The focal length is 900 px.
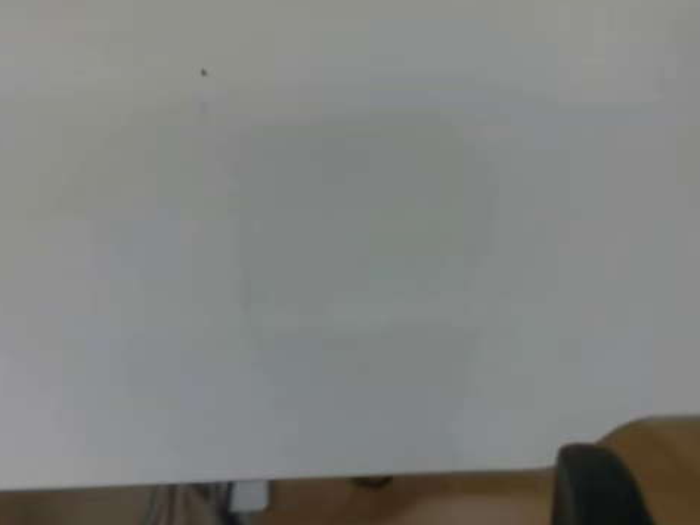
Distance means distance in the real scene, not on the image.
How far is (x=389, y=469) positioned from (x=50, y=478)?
178 millimetres

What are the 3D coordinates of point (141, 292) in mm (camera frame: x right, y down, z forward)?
(-115, 17, 505)

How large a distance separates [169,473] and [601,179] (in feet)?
0.94

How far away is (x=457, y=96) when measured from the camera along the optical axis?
0.52m

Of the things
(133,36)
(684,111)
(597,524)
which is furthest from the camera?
(133,36)

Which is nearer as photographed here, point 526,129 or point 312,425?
point 312,425

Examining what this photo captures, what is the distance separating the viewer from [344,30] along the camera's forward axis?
1.772 ft

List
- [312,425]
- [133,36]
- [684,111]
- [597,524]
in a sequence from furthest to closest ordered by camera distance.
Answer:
[133,36] → [684,111] → [312,425] → [597,524]

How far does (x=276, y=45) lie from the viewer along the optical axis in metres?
0.54

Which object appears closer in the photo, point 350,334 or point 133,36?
point 350,334

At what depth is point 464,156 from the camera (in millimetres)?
515

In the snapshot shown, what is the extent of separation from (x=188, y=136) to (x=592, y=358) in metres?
0.26

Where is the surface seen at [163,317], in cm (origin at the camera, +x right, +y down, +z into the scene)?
(-10.3, 3.0, 50.1)

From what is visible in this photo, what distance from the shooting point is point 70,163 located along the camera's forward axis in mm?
529

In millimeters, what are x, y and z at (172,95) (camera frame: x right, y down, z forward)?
(-103, -97, 536)

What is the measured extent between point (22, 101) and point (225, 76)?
0.387 feet

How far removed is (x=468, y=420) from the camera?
47.5 cm

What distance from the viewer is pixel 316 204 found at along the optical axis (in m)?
0.51

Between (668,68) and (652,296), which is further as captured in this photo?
(668,68)

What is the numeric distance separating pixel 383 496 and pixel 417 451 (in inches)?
24.07

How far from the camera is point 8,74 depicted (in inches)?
21.50

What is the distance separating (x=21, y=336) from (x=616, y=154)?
34.5 cm

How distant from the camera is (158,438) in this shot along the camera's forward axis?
48.3 centimetres
